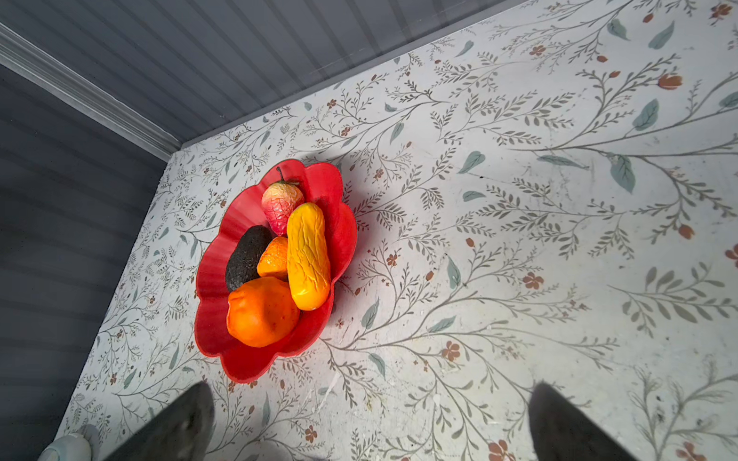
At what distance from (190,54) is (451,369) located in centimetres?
64.4

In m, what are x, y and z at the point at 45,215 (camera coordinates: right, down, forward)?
(-0.622, -0.028, 0.616)

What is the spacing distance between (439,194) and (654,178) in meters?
0.180

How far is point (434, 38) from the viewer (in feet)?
1.505

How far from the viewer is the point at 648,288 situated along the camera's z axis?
0.747 ft

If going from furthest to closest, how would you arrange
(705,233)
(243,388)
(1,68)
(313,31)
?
(1,68)
(313,31)
(243,388)
(705,233)

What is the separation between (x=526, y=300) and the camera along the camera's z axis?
265mm

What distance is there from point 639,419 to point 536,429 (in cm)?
18.1

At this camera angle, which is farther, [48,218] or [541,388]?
[48,218]

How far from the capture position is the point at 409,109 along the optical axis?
419 mm

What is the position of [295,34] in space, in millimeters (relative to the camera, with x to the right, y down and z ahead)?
(-121, -303, 514)

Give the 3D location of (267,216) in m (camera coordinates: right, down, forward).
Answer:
(-0.131, -0.018, 0.410)

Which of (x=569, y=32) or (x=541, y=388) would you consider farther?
(x=569, y=32)

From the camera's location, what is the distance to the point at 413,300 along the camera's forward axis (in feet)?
1.043

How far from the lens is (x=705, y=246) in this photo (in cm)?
21.9

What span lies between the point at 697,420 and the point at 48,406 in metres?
0.905

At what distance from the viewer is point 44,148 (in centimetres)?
62.1

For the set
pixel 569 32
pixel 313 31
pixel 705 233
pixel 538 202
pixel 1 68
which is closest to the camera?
pixel 705 233

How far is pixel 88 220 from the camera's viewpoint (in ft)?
2.206

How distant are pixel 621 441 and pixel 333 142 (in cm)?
42.6

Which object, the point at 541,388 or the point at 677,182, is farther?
the point at 677,182

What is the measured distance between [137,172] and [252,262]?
1.848ft

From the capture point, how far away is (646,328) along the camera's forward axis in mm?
220
